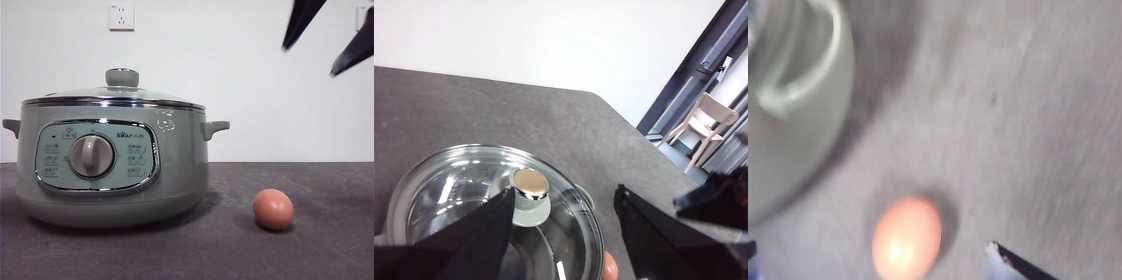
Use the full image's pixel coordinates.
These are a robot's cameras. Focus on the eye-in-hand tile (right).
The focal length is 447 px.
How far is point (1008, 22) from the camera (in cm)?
33.6
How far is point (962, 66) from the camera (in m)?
0.34
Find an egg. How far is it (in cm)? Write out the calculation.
Location: (906, 240)
Edge pixels: (872, 241), (941, 241)
Apparent span = 941 - 872 = 69 px
Actual span ≈ 4.6 cm
Depth = focal length × actual span / apparent span = 447 × 4.6 / 69 = 29.8 cm
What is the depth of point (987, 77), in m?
0.33
